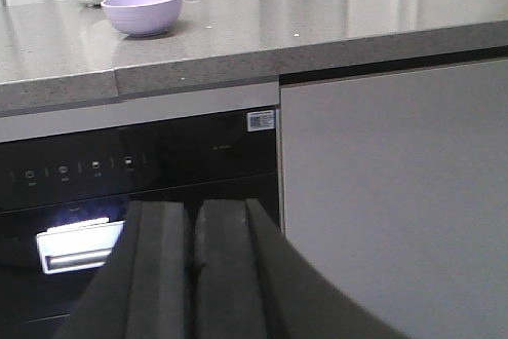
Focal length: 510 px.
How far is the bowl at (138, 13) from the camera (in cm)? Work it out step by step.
True span ≈ 11.3 cm
Edges: (108, 17), (179, 9)
Apparent span = √((179 - 108)² + (17 - 9)²) = 71 px
Distance = focal length · true span / apparent span = 510 · 11.3 / 71 = 81.2 cm
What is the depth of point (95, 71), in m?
0.675
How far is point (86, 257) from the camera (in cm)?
79.5
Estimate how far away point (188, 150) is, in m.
0.748
